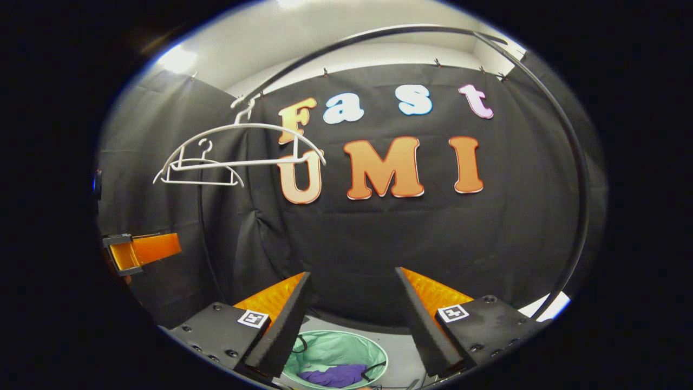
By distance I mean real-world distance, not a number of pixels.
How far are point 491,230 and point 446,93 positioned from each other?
97.1 cm

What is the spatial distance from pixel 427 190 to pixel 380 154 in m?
0.307

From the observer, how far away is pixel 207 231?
2.093ft

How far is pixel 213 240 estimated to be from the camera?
25.99 inches

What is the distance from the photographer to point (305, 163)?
0.886 m

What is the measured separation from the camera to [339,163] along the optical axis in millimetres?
855

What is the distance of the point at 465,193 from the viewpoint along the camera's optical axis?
0.738 m

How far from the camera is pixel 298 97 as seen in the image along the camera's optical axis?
3.149ft

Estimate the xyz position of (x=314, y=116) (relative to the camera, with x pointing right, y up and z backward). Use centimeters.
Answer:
(-20.3, 56.0, -92.2)

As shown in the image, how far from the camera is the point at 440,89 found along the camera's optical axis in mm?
786

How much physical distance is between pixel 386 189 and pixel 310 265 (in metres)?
0.658

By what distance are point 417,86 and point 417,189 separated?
0.756m

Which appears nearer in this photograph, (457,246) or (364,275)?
(457,246)

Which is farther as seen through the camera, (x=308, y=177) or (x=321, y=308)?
(x=321, y=308)

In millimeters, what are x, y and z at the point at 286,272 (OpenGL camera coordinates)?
(-410, -550, -1002)

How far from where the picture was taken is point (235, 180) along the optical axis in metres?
0.847

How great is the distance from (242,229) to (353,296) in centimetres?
80.8

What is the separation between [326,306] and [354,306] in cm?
21.5

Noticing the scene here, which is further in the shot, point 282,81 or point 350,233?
point 282,81

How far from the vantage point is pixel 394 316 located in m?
0.905

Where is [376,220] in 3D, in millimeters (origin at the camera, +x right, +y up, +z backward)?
(131, -115, -824)
